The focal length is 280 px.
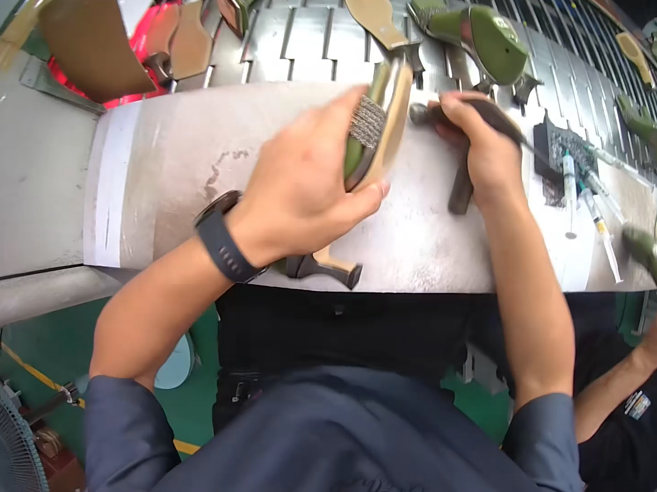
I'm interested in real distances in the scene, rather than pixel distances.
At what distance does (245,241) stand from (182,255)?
58 millimetres

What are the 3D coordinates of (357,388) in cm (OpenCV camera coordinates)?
(3.6, 18.0, 32.0)

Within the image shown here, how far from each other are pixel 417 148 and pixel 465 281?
0.170 meters

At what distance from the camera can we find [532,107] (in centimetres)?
34.6

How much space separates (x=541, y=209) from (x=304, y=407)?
0.396 meters

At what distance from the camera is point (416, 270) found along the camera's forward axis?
31.0cm

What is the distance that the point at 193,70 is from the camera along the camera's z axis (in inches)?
13.69

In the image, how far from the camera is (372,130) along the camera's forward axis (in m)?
0.190

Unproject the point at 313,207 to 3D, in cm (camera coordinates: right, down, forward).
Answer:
(-1.0, -2.5, 18.6)

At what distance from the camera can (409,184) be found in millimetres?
306

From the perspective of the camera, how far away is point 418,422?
255 mm

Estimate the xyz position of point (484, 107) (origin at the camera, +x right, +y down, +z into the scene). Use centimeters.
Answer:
(15.0, -13.7, 21.7)

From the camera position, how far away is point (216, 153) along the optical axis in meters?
0.302

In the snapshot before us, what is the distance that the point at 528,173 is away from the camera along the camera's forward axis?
30.1 centimetres

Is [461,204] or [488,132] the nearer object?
[488,132]

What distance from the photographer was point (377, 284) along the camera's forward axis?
31.6 centimetres

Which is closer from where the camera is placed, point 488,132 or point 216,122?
point 488,132

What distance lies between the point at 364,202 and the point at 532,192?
27.1cm

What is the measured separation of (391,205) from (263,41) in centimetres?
33.5

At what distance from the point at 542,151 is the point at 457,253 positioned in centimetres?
19.4
